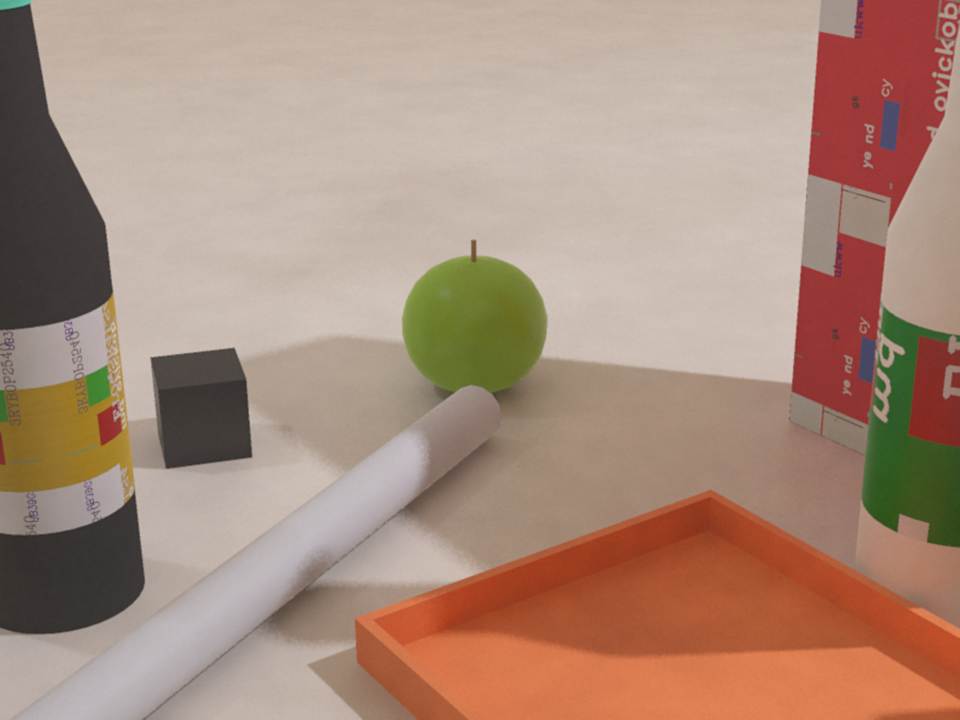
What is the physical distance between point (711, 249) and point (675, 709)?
471 millimetres

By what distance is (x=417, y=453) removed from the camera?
24.05 inches

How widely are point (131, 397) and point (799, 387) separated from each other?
1.021ft

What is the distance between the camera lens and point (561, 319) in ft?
2.652

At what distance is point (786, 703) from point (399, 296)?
0.411m

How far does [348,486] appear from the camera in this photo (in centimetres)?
57.9

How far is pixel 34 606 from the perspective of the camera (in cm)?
52.9

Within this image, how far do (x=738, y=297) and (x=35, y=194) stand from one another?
0.454 m

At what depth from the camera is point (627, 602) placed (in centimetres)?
54.3

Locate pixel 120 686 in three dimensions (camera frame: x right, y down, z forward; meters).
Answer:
(-0.111, 0.100, 0.466)

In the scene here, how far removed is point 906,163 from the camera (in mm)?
599

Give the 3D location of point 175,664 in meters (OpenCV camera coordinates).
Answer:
(-0.097, 0.097, 0.485)

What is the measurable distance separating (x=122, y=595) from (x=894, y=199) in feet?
1.103

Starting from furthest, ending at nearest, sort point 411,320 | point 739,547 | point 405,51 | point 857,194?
point 405,51 > point 411,320 > point 857,194 > point 739,547

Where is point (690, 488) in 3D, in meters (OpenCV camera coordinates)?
(0.087, 0.053, 0.629)

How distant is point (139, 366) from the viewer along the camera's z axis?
0.755 metres

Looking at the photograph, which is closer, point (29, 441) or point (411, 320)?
point (29, 441)

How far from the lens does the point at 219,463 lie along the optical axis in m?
0.655

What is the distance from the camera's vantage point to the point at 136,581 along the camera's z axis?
552 millimetres

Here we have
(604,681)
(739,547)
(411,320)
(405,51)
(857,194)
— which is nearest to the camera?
(604,681)

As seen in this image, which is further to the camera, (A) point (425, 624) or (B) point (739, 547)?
(B) point (739, 547)

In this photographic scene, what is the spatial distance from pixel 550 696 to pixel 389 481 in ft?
0.433
